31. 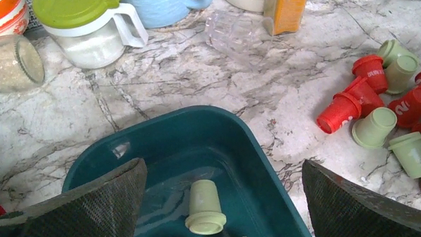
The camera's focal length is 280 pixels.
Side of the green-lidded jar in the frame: left.
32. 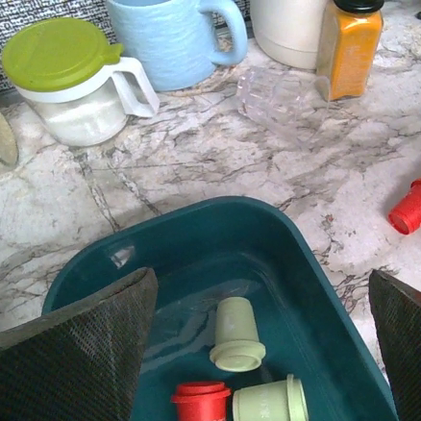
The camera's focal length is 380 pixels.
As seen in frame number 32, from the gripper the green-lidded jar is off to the left.
